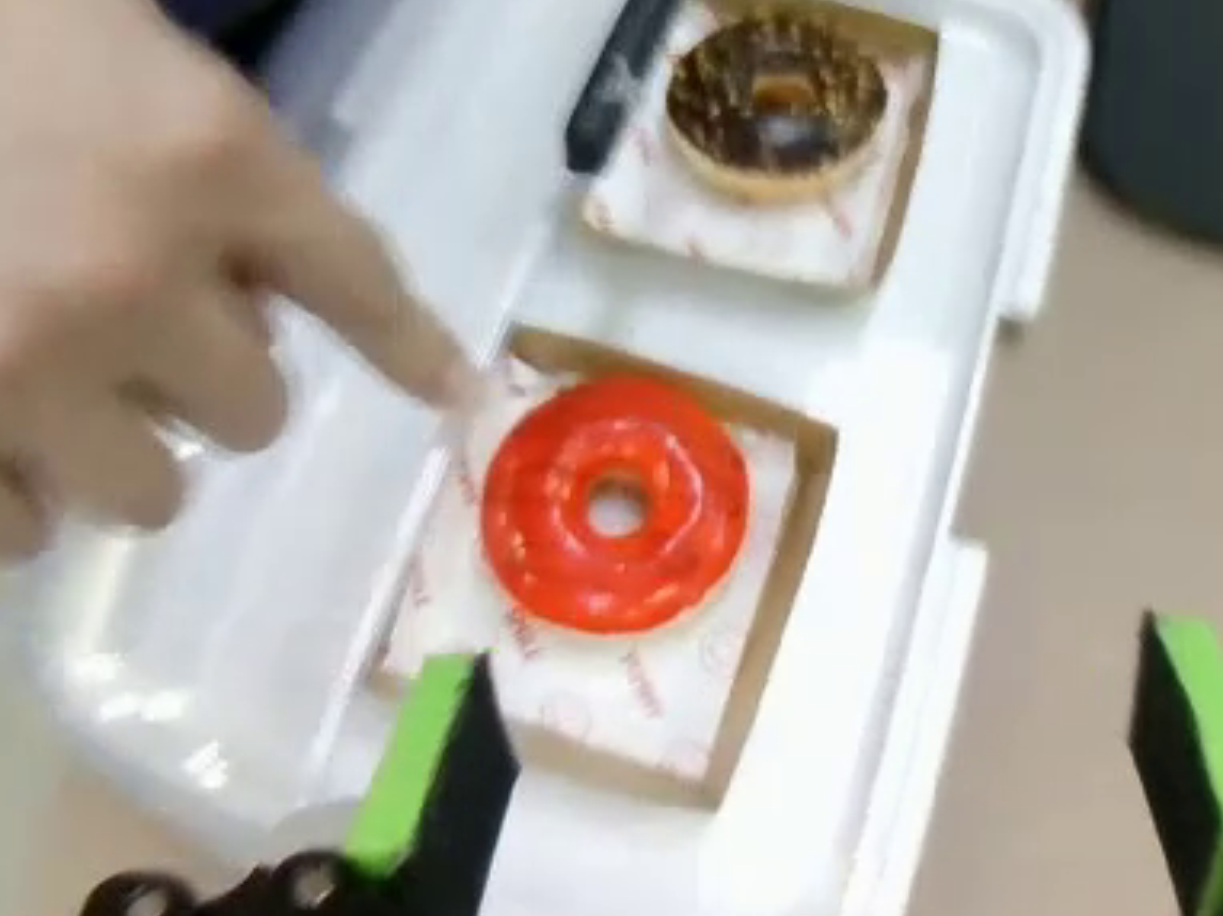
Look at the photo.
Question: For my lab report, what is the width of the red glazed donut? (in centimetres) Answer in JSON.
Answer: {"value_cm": 9.0}

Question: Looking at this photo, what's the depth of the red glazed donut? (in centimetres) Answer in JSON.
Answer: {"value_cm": 39.4}

